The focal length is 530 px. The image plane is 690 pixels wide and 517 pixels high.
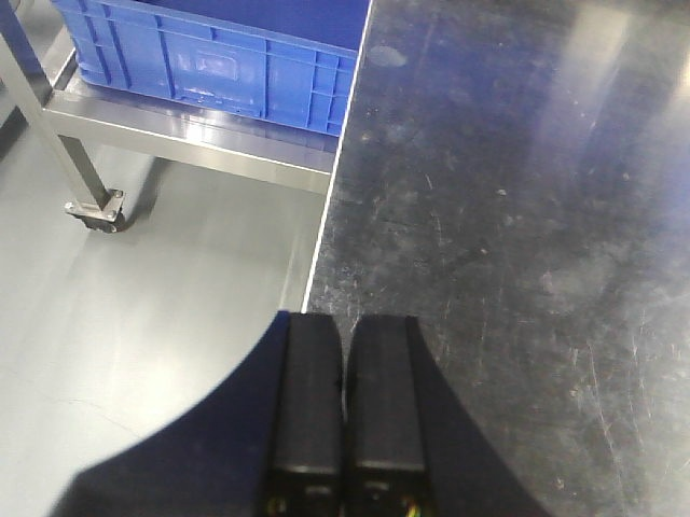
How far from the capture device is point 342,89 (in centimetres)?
72.9

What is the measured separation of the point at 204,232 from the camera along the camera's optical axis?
1193mm

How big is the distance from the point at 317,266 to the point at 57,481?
0.91 meters

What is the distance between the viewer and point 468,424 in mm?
85

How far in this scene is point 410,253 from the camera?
27.4 centimetres

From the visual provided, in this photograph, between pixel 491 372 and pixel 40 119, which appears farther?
pixel 40 119

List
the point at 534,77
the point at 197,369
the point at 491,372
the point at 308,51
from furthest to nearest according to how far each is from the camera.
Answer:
the point at 197,369
the point at 308,51
the point at 534,77
the point at 491,372

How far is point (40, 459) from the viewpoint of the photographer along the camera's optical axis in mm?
941

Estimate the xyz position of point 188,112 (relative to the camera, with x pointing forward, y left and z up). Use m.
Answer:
(0.800, 0.216, 0.182)

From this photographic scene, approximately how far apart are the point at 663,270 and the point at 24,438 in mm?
1043

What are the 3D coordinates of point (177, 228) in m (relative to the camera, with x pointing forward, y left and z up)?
(1.191, 0.346, 0.011)

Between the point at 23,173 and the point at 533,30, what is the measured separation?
1.19 m

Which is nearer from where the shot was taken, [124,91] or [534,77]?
[534,77]

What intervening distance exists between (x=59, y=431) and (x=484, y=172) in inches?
37.81

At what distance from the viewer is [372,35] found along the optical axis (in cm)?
34.8

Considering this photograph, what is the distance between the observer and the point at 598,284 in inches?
10.91

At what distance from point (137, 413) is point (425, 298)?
0.89 meters

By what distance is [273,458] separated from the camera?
7.6 cm

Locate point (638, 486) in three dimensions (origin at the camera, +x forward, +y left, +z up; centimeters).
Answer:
(23.0, -13.1, -10.8)

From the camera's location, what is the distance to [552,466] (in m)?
0.23

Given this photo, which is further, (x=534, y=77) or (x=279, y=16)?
(x=279, y=16)

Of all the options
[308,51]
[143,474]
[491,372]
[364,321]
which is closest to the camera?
[143,474]

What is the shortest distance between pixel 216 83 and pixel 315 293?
582mm
